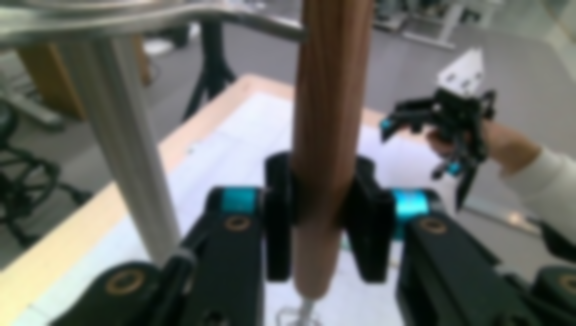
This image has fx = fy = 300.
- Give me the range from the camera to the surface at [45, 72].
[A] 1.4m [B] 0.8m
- [A] 1.4m
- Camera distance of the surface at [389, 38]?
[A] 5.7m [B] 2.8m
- [B] 2.8m
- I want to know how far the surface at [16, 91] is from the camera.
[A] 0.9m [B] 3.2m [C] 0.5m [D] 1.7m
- [D] 1.7m
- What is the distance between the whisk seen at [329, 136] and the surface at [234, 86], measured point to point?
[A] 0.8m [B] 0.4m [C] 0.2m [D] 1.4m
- [A] 0.8m
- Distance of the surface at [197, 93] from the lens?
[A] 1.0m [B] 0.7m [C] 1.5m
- [C] 1.5m
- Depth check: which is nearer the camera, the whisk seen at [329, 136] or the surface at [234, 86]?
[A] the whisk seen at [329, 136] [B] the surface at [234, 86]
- [A] the whisk seen at [329, 136]
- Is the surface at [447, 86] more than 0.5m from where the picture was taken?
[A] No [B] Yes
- [A] No
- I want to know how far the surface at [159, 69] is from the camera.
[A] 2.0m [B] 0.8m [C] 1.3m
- [A] 2.0m
